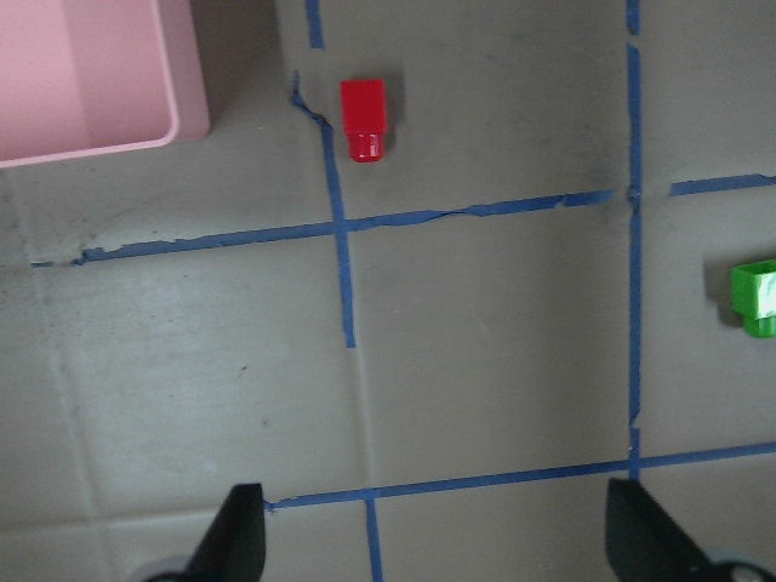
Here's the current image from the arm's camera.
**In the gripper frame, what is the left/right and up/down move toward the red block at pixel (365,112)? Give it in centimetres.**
3.1cm left / 15.9cm up

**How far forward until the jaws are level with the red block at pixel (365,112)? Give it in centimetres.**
26.7cm

